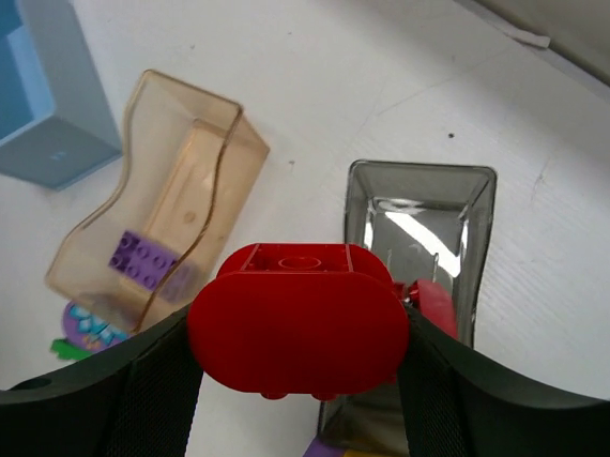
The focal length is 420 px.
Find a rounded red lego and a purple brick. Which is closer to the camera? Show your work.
Rounded red lego: pixel (298, 326), depth ≈ 11.6 cm
Purple brick: pixel (142, 257), depth ≈ 30.9 cm
Comparison: 11.6 < 30.9
Closer: rounded red lego
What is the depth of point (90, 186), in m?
0.355
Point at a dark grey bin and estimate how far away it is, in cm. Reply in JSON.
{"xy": [421, 171], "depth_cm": 23.8}
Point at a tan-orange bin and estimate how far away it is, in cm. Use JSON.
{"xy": [180, 139], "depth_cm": 33.8}
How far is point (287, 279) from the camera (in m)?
0.112
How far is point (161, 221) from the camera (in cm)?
33.6
